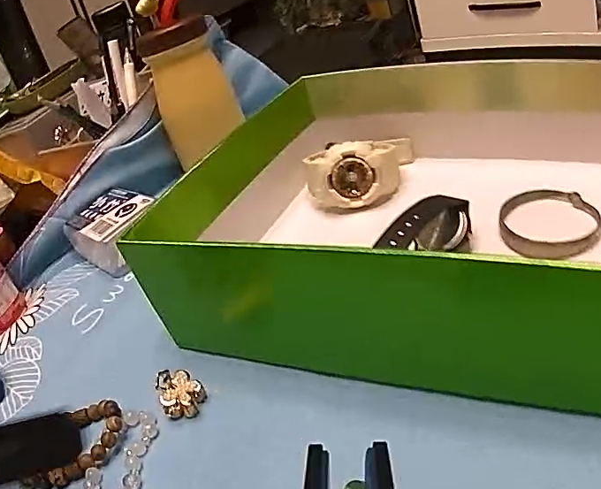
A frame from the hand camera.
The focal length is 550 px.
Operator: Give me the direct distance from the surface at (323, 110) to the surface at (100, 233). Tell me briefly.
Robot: roughly 0.184 meters
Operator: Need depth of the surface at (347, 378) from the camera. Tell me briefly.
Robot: Roughly 0.237 meters from the viewpoint.
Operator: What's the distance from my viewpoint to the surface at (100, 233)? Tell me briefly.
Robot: About 0.378 meters.
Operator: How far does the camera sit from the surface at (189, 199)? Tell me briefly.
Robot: The camera is 0.297 meters from the surface at (189, 199).
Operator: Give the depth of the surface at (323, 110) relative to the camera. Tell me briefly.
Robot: Roughly 0.394 meters.
